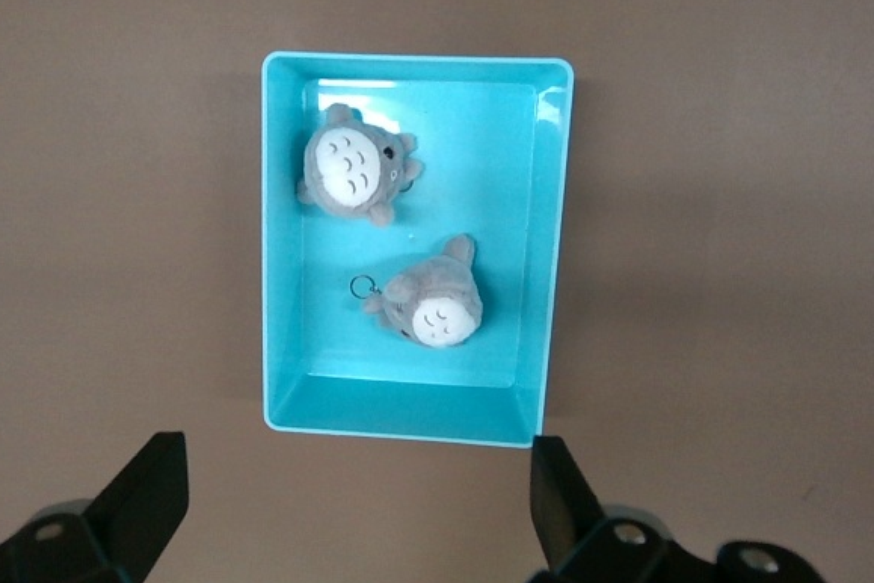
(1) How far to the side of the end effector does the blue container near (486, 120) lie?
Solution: That's 3.8 inches to the right.
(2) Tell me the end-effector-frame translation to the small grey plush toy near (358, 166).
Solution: Shift 0.9 inches to the left, 4.0 inches up and 13.6 inches forward.
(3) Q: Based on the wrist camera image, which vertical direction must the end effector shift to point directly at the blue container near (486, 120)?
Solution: The answer is up.
